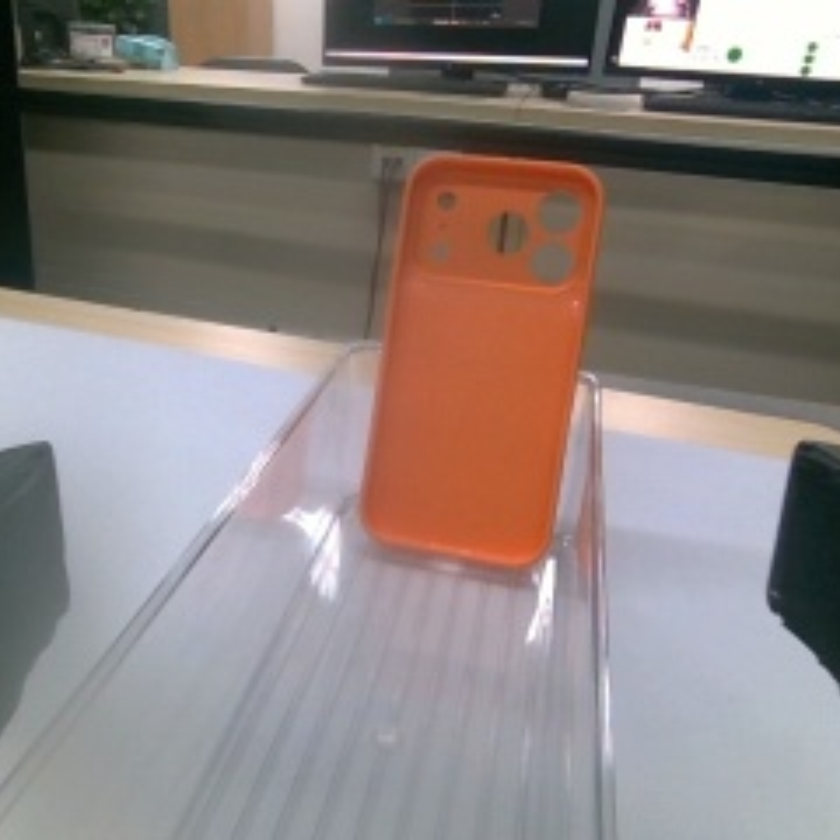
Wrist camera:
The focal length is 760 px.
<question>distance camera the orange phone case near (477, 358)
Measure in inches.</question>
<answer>11.7 in.</answer>
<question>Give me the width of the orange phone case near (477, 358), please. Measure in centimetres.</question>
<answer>7.5 cm.</answer>
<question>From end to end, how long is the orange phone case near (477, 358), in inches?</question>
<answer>6.1 in.</answer>
